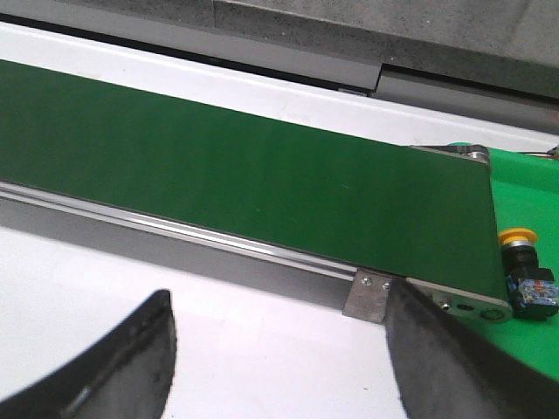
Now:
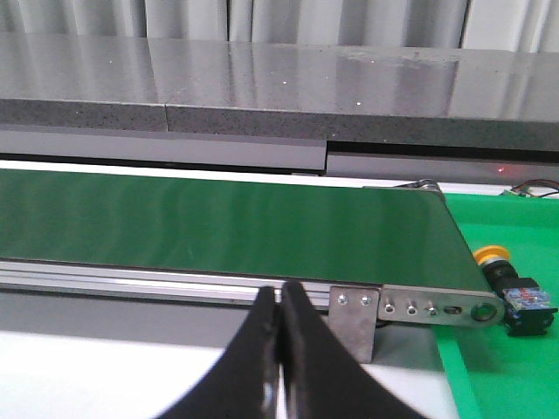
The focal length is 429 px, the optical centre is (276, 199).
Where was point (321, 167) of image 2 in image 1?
[372, 86]
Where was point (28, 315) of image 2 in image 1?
[85, 229]
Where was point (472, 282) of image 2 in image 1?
[488, 285]
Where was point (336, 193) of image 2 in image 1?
[381, 150]
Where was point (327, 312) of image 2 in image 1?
[350, 286]
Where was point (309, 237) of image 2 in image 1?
[346, 208]
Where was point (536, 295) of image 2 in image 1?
[548, 289]
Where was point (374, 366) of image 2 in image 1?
[381, 326]
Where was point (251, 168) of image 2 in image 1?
[297, 76]
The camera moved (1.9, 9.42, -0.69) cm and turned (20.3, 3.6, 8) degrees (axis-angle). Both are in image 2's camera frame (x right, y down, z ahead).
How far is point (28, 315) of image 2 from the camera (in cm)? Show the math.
Match in image 1: (85, 229)
Lens distortion: small
Corrected for the turn = (85, 229) rotated by (-20.3, -3.6, -8) degrees = (47, 430)
Disparity in y = 430 − 315 = 115 px
Pixels from centre = 430 − 199 = 231 px
Depth = (focal length × move down − pixels from centre × move ahead) ÷ disparity = (429 × 9.42 − 231 × (-0.69)) ÷ 115 = (4041.18 − (-159.39)) ÷ 115 = 4200.57 ÷ 115 = 36.5 cm
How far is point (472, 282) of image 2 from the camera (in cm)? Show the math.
Match in image 1: (488, 285)
Lens distortion: small
Corrected for the turn = (488, 285) rotated by (-20.3, -3.6, -8) degrees = (503, 423)
Disparity in y = 423 − 282 = 141 px
Pixels from centre = 423 − 199 = 224 px
Depth = (focal length × move down − pixels from centre × move ahead) ÷ disparity = (429 × 9.42 − 224 × (-0.69)) ÷ 141 = (4041.18 − (-154.56)) ÷ 141 = 4195.74 ÷ 141 = 29.8 cm
